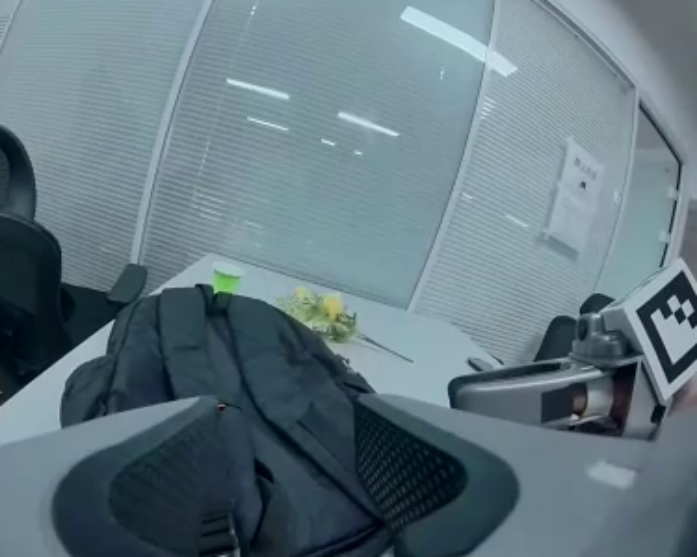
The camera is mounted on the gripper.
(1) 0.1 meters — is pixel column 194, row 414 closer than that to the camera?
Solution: Yep.
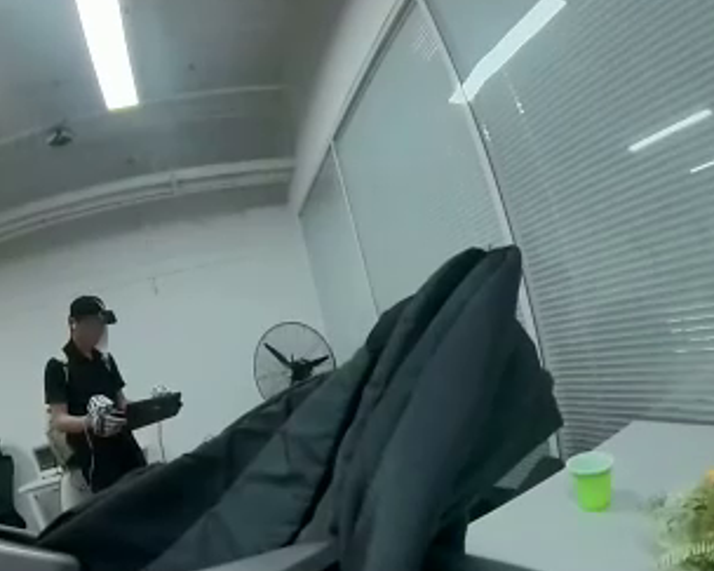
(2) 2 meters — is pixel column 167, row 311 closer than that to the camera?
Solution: Nope.
